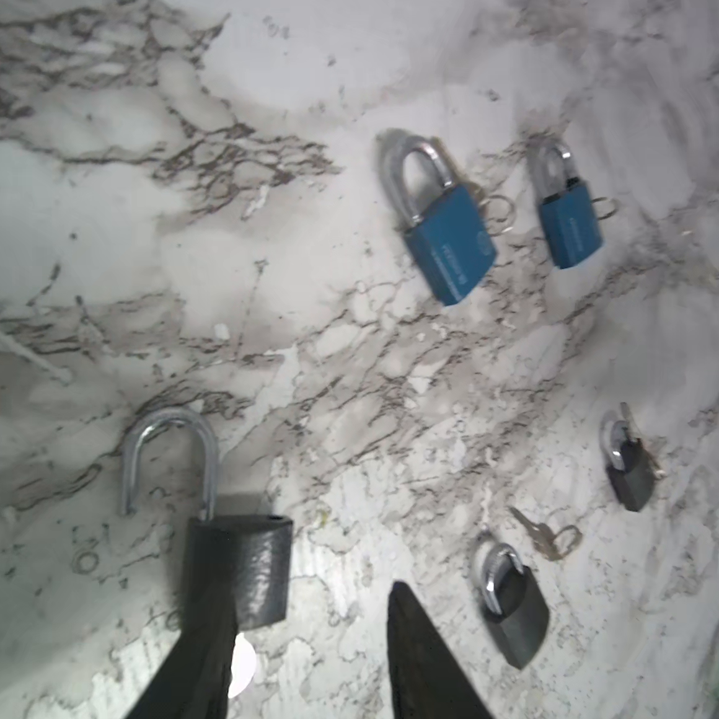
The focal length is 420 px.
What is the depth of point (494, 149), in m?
0.208
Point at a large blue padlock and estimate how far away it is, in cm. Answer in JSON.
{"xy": [449, 242], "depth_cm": 16.7}
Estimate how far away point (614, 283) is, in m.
0.265
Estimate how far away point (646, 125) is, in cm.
29.7
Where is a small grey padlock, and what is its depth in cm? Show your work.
Pixel: (515, 606)
Opposite edges: (490, 551), (534, 656)
Size in the image = √((534 - 490)² + (656 - 551)²) = 114 px
Actual size ≈ 5.1 cm
Distance from the camera = focal length · actual size / size in the image = 420 · 5.1 / 114 = 18.8 cm
